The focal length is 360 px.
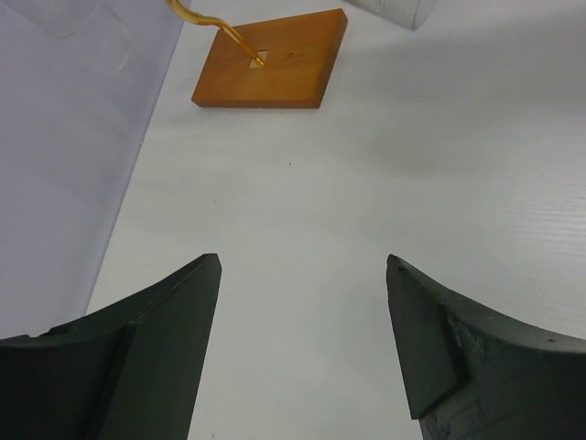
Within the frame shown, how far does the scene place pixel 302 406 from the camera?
32.4 cm

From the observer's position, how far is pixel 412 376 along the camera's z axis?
0.364 ft

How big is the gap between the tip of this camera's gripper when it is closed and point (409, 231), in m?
0.197

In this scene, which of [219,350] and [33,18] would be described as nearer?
[219,350]

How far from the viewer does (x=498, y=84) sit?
1.033 ft

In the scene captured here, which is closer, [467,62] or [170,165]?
[467,62]

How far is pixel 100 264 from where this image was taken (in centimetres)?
56.8

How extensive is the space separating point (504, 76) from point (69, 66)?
0.569 m

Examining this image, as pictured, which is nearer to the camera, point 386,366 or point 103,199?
point 386,366

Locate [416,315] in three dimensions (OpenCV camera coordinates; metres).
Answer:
(0.036, 0.029, 0.107)

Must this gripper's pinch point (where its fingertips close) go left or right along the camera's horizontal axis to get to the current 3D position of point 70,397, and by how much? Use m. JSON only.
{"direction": "left", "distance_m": 0.039}

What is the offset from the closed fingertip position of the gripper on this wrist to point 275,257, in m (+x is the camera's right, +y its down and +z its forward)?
(-0.025, 0.020, 0.237)

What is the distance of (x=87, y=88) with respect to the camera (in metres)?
0.546

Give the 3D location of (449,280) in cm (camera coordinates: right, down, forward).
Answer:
(12.4, 4.8, 29.1)

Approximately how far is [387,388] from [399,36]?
0.351m

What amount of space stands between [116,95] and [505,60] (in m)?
0.556

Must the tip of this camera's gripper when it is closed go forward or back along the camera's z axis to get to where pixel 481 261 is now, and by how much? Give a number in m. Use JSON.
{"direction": "forward", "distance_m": 0.134}

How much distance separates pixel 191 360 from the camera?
115 millimetres

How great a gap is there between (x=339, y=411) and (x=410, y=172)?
0.728 ft

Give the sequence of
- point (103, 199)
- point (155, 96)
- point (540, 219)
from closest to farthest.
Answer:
point (540, 219) < point (103, 199) < point (155, 96)

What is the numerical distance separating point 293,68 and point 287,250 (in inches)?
8.59

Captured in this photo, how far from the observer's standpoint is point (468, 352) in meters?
0.073

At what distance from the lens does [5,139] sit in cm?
46.9

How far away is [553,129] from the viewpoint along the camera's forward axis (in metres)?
0.282

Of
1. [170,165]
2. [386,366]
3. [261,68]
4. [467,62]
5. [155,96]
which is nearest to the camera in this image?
[386,366]

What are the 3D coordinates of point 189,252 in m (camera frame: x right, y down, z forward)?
(-0.139, 0.041, 0.458)

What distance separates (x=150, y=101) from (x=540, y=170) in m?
0.594
